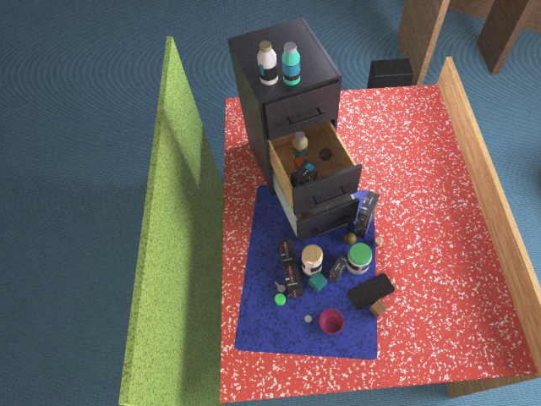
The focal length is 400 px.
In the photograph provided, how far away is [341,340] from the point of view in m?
1.233

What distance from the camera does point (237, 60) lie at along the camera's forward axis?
1.170 metres

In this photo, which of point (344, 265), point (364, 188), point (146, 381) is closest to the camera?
point (146, 381)

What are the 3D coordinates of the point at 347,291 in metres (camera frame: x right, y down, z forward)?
(0.254, 0.290, 1.301)

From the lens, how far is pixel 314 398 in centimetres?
193.8

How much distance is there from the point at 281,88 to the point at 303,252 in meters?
0.501

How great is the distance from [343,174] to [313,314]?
46.2cm

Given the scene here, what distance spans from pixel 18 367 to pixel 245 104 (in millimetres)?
1849

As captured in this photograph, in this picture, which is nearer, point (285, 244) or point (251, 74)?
point (251, 74)

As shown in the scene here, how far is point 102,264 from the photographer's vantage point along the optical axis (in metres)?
2.393

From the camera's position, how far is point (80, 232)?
2511mm

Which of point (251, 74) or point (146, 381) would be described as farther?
point (251, 74)

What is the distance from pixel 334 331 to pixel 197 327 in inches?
22.63

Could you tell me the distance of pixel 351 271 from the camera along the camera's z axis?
1325mm

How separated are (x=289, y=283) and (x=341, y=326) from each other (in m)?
0.210

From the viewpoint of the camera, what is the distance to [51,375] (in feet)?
6.919

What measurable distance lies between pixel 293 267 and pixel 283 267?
33mm

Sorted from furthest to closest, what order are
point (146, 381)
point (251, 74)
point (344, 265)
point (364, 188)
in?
point (364, 188)
point (344, 265)
point (251, 74)
point (146, 381)

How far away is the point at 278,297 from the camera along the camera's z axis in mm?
1297

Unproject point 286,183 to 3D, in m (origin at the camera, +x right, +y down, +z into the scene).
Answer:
(0.049, -0.058, 1.224)

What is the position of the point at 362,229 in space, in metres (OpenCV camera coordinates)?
(0.311, 0.090, 1.339)

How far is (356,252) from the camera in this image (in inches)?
49.97
